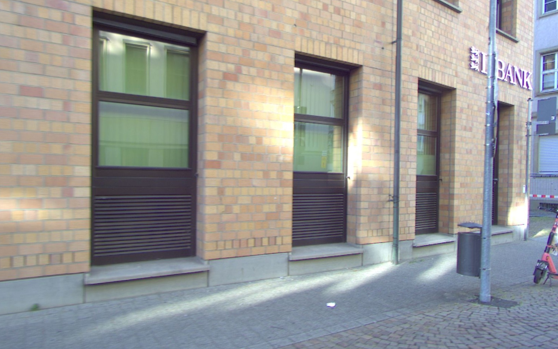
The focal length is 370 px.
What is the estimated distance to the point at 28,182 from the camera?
159 inches

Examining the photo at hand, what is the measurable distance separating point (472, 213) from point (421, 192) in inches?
62.7

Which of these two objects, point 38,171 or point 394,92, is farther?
point 394,92

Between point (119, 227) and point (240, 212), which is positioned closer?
point (119, 227)

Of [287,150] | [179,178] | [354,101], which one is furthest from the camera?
[354,101]

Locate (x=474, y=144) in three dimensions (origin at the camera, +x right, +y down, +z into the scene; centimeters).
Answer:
(468, -70, 922)

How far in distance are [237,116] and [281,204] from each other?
4.96 feet

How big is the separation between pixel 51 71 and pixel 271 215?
3.49 m

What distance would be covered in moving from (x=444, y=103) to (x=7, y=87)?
8264 millimetres

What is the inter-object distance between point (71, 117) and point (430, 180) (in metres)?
7.50

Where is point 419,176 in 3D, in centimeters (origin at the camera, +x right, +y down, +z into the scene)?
(325, 3, 879)

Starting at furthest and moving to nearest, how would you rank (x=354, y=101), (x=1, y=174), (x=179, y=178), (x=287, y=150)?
(x=354, y=101) → (x=287, y=150) → (x=179, y=178) → (x=1, y=174)

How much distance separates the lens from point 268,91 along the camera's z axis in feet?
18.8

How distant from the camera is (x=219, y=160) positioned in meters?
5.31

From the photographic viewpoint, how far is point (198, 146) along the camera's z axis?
5.29m

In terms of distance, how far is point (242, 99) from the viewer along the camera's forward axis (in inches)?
217

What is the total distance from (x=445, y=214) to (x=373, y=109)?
130 inches

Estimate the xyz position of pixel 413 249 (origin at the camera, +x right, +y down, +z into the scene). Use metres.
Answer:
(2.71, 1.47, 7.64)

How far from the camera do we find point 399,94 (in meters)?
7.37

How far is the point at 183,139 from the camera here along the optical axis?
18.4ft

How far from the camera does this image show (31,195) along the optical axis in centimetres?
404

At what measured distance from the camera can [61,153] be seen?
421 centimetres
